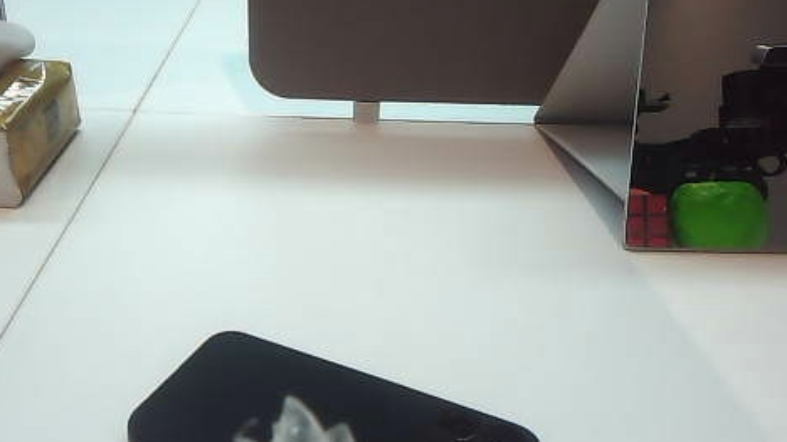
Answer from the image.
The apple — how long is it (cm)? Leave out the unit. Answer: 6
Teleop here, how wide is the apple so I can set the jaws (cm)? Leave out the unit. Answer: 4
Looking at this photo, what's the depth of the apple (cm)? Leave out the unit. Answer: 48
